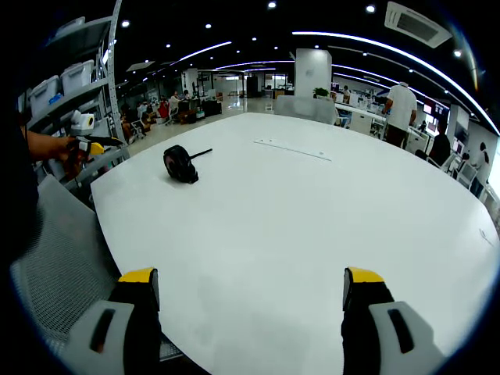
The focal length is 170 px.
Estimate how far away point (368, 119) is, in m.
2.171
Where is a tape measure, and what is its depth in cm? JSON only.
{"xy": [180, 164], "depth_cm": 37.9}
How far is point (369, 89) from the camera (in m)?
4.167
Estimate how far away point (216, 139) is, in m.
0.676
